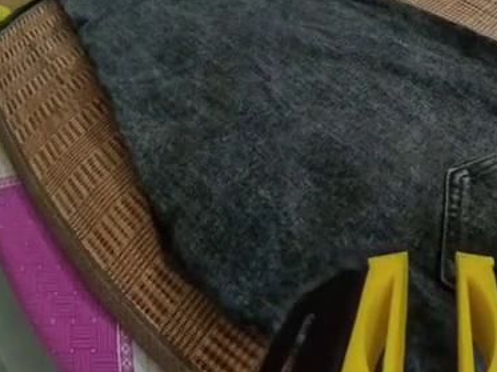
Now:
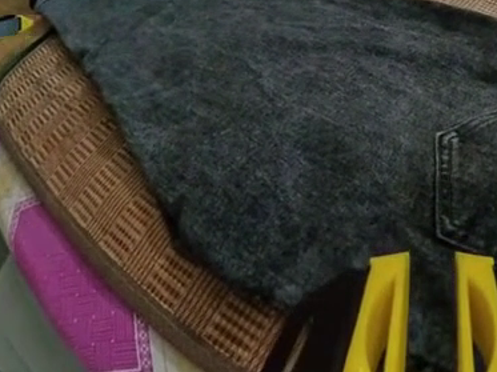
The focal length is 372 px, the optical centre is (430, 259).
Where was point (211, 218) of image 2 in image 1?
[208, 237]
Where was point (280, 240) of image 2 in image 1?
[280, 268]
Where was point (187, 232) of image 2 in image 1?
[181, 249]
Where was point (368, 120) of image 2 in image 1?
[379, 145]
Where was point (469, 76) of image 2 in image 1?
[485, 110]
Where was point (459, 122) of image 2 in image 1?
[471, 159]
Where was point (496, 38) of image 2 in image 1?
out of view
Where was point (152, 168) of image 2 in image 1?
[145, 168]
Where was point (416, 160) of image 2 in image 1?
[425, 196]
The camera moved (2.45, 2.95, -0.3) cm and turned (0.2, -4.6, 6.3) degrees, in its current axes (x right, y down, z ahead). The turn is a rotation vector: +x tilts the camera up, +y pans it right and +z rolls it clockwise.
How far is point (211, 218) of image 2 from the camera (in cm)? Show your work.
In image 1: (208, 237)
Lens distortion: too large to triangulate
Depth by eye ≈ 23.6 cm
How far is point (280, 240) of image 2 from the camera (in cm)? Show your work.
In image 1: (280, 268)
Lens distortion: too large to triangulate
Depth by eye ≈ 24.6 cm
